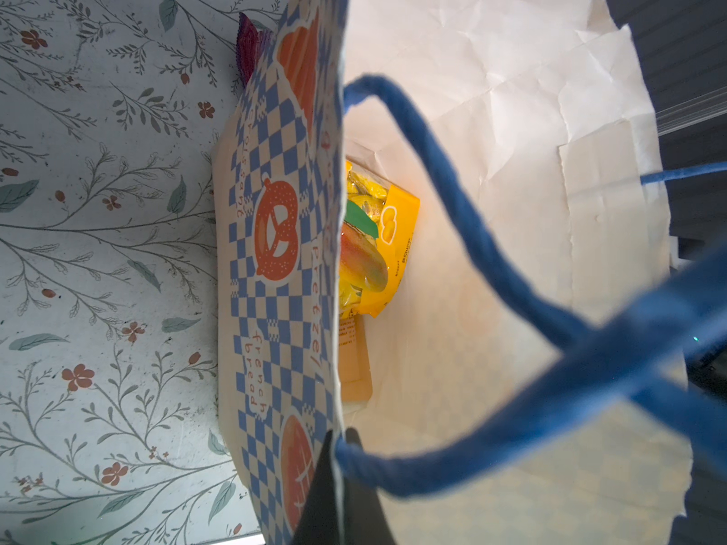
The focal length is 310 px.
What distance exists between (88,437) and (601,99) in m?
0.424

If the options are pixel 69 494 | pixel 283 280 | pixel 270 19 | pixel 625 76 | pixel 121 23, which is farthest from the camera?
pixel 270 19

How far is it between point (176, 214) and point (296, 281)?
22.1 cm

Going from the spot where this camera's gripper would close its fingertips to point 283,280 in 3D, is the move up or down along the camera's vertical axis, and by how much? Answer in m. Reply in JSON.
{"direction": "up", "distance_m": 0.048}

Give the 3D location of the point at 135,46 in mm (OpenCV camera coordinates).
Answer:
(-210, -195, 264)

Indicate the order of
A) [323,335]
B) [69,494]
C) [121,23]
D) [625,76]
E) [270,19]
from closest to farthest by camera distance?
[323,335] → [625,76] → [69,494] → [121,23] → [270,19]

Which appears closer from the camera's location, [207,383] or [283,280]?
[283,280]

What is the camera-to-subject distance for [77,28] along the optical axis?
0.783 ft

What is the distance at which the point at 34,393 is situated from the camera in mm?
205

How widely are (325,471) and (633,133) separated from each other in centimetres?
25.0

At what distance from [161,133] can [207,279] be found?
0.440ft

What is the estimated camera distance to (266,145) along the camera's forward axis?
0.136 metres

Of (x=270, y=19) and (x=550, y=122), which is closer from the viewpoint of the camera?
(x=550, y=122)

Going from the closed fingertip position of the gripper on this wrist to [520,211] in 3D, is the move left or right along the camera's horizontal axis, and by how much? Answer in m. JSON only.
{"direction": "right", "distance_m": 0.130}

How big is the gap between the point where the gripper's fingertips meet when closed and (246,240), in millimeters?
112

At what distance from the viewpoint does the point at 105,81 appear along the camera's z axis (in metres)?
0.248

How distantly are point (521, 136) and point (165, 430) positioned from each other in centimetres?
36.1

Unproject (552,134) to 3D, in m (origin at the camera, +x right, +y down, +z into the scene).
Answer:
(0.126, -0.087, 0.217)

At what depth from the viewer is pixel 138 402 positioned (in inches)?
9.55

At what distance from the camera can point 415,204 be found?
0.311 meters

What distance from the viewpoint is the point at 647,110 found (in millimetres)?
198

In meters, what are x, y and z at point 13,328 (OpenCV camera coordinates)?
(-0.256, 0.038, 0.202)

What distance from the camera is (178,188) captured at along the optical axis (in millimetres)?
275

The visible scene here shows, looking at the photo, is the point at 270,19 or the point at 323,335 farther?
the point at 270,19

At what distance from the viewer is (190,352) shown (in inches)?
10.61

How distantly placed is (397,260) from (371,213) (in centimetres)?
5.4

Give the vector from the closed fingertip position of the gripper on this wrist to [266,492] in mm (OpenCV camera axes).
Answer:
(-39, 49, 50)
